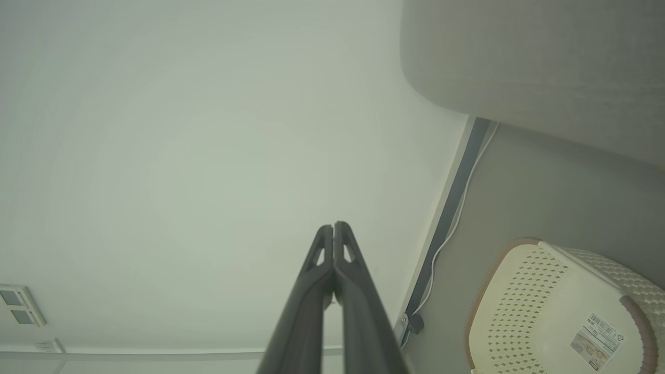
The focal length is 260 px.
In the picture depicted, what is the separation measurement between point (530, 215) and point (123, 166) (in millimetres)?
953

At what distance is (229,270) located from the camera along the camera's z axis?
795mm

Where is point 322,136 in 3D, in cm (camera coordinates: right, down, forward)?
(-1.8, -17.3, 64.9)

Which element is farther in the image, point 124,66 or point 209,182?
point 209,182

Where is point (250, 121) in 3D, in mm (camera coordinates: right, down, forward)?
(-190, -198, 606)

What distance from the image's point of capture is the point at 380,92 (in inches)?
24.45

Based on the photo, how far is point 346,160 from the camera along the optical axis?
68.6cm

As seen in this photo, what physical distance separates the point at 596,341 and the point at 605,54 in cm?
49.6

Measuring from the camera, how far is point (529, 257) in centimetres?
43.0

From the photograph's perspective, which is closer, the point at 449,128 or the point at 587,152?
the point at 587,152

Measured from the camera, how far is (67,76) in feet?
1.646

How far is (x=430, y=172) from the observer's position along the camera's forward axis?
74.2 cm

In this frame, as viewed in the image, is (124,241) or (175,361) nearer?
(124,241)

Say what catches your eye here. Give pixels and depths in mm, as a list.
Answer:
- basket [524,296]: 472 mm

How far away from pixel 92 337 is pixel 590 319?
4.481 feet

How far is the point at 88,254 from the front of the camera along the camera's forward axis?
69.5 centimetres

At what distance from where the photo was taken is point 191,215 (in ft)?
2.267

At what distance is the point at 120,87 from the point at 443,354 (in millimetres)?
1149
